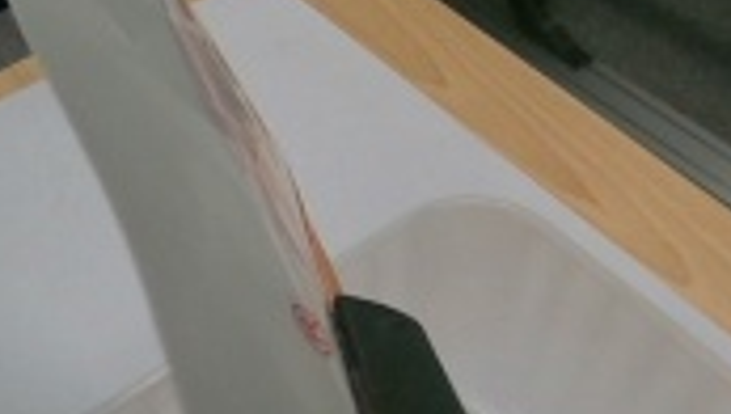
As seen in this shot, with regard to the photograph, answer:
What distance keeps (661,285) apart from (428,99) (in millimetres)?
123

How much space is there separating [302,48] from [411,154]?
0.081 m

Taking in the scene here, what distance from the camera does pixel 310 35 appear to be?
17.18 inches

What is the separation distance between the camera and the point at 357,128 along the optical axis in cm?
39.8

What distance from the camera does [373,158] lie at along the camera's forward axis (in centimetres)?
38.8

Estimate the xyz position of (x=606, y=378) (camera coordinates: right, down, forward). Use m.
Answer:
(0.063, 0.046, 0.248)

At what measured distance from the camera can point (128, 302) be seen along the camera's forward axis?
334 mm

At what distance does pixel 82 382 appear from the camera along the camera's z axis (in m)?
0.310

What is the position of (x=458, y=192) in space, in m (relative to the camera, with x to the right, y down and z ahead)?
(0.036, -0.005, 0.379)

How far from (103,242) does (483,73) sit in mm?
195

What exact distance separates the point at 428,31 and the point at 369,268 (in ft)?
0.788

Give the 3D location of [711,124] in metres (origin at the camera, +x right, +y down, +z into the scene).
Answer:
(0.451, -0.103, 1.302)

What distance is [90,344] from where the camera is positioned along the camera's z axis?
12.63 inches

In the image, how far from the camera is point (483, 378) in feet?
0.965

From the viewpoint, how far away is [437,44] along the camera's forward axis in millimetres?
458

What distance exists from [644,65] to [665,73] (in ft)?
0.103

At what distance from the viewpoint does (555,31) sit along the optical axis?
54.79 inches
